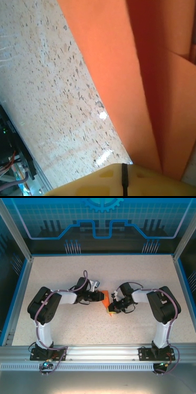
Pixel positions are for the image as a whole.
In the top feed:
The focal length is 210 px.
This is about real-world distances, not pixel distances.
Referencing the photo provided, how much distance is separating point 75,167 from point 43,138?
7.9 cm

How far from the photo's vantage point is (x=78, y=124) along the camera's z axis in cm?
13.3

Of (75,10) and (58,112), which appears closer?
(75,10)

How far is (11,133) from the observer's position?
44.7 centimetres

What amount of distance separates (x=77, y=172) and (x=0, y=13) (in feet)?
0.54

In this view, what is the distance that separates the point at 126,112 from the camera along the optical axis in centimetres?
7.4

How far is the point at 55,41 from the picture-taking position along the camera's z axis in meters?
0.12

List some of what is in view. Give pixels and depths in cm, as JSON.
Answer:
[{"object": "paper", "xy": [164, 48], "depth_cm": 5.2}]

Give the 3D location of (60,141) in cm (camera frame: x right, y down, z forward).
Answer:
(-3.2, 3.8, 18.5)

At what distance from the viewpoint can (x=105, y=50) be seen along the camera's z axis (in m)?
0.07

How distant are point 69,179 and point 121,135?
0.473ft

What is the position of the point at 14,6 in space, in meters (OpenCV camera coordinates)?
(-0.061, -0.068, 0.160)

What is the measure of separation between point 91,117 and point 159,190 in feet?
0.19

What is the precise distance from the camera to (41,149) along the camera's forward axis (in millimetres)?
276

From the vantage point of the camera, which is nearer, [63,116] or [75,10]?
[75,10]

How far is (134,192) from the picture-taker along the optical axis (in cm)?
6.4

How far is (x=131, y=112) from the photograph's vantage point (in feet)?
0.23

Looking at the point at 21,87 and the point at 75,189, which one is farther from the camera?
the point at 21,87
